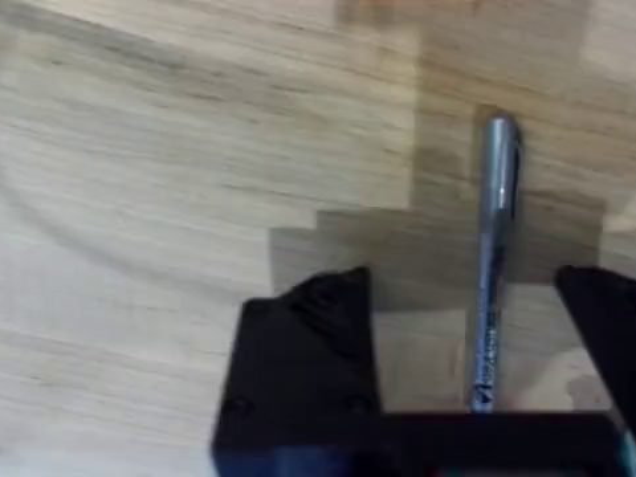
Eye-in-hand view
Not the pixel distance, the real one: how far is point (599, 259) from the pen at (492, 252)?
I'd say 4.9 cm.
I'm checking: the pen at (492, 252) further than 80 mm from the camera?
yes
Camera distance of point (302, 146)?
Roughly 18.6 cm from the viewpoint.
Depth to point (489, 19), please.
The camera is 16.5 cm from point (489, 19).
